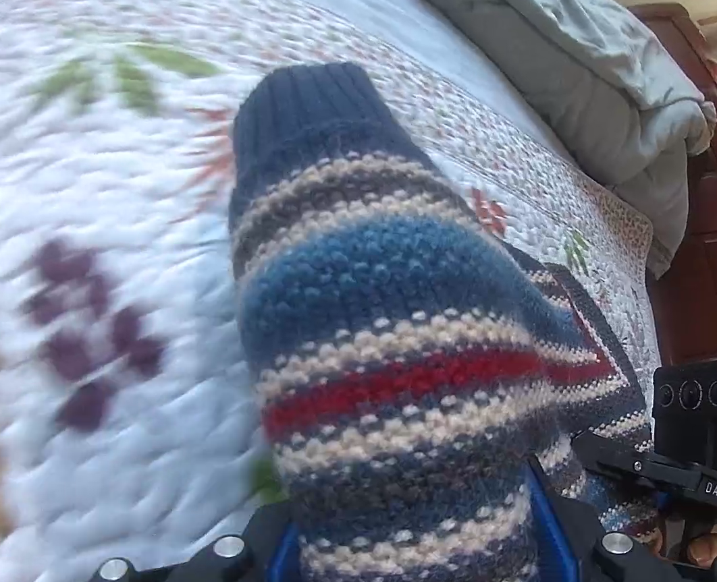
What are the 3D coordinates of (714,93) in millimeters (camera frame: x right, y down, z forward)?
(1091, -724, 856)

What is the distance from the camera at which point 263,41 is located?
0.330 m

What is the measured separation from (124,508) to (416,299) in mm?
152

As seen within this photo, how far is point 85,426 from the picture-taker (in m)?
0.143

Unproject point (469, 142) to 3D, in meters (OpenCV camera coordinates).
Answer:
(0.130, -0.188, 0.478)

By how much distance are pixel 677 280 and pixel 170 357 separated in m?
1.200

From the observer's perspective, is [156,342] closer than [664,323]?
Yes

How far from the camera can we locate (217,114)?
0.269 meters

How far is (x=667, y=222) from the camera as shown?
795 millimetres

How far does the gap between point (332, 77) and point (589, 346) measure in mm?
198

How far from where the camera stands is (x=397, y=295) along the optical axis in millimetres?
103

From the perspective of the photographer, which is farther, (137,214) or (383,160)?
(137,214)

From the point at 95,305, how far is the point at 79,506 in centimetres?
8.9

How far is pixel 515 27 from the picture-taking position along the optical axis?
585 mm

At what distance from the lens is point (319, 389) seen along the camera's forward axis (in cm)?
9.6

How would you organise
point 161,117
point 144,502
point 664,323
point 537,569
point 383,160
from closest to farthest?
1. point 537,569
2. point 383,160
3. point 144,502
4. point 161,117
5. point 664,323

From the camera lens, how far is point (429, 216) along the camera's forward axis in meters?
0.118
